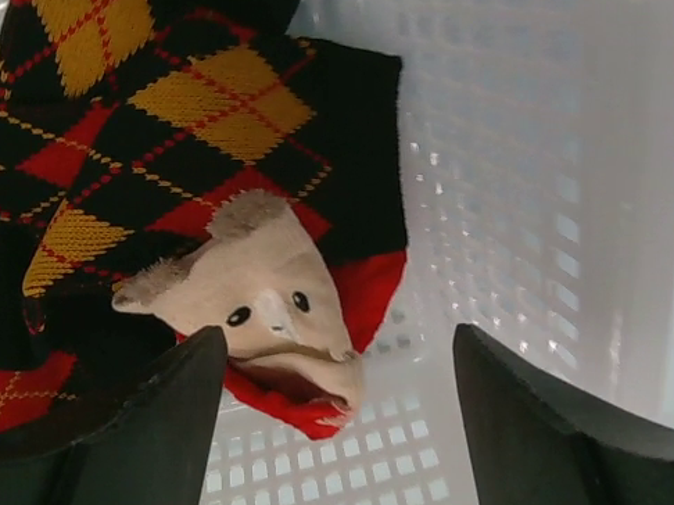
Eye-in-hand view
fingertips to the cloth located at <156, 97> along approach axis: 0.051 meters
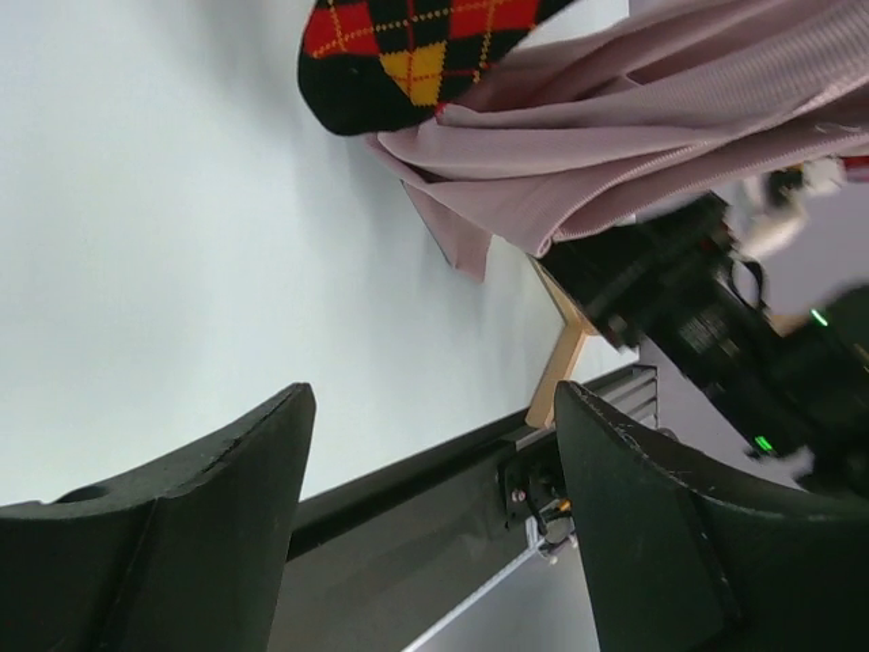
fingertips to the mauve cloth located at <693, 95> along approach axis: 0.139 meters
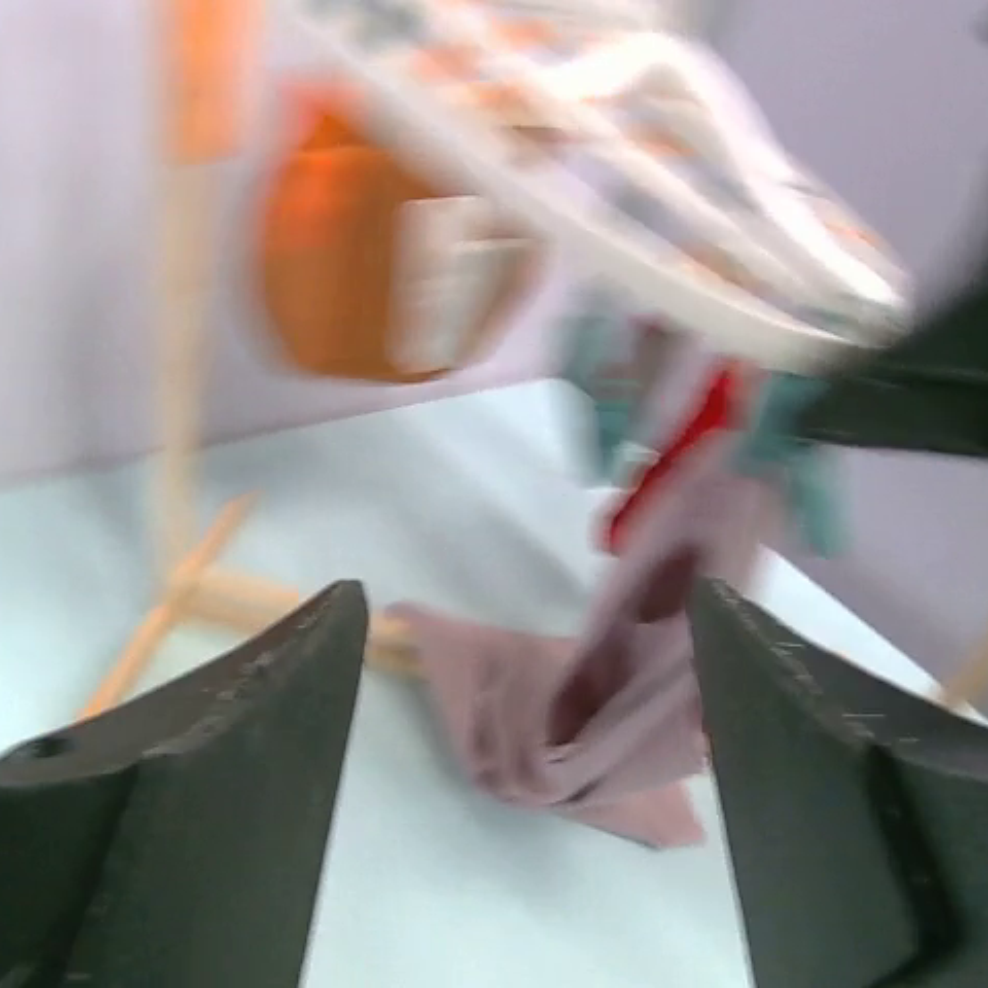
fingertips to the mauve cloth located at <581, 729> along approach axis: 0.125 meters
